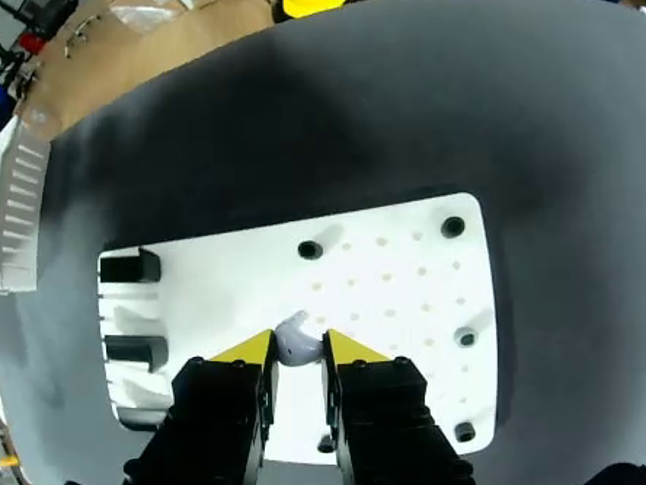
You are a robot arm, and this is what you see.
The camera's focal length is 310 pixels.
Checking: how far is the spot at pixel (133,9) from the spot at pixel (463,5)?
1: 122.1 centimetres
2: 197.7 centimetres
3: 75.4 centimetres
-> 2
Tell me the distance from the viewpoint to the spot at pixel (320,21).
1: 214.6 centimetres
2: 45.8 centimetres
3: 21.2 centimetres
4: 99.2 centimetres
-> 3
is the spot at pixel (314,294) further away than 26 centimetres from cam
1: Yes
2: No
-> 2
